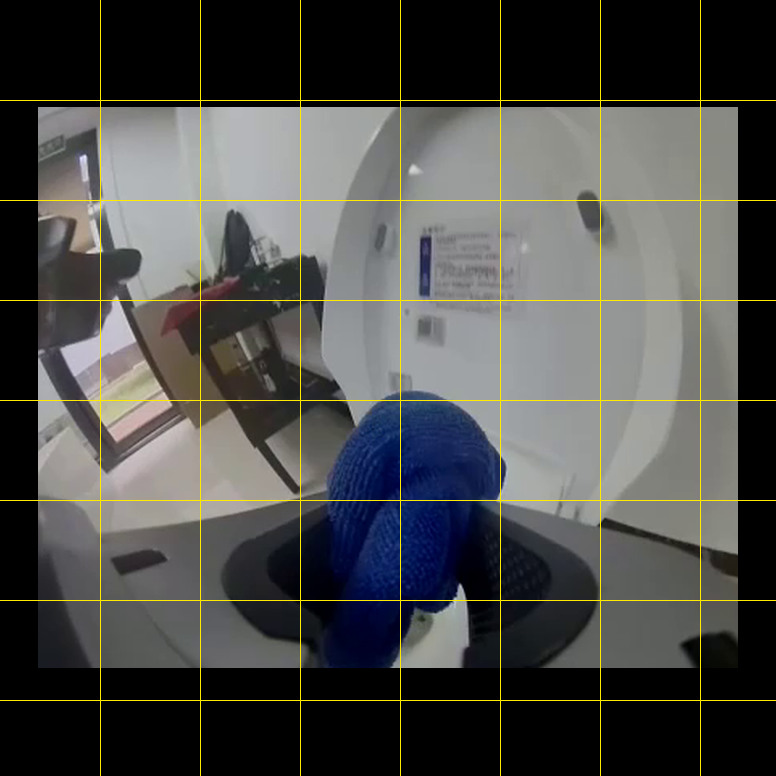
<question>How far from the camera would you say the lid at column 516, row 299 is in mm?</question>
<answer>237</answer>
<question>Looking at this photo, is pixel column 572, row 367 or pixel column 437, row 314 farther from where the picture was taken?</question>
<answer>pixel column 437, row 314</answer>
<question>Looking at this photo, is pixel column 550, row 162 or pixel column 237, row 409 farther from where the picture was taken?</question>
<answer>pixel column 237, row 409</answer>
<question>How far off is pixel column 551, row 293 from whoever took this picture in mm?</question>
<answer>207</answer>
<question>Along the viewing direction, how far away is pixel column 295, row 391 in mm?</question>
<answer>1083</answer>
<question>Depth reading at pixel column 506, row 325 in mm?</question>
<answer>257</answer>
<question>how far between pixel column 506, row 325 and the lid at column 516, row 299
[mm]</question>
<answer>33</answer>
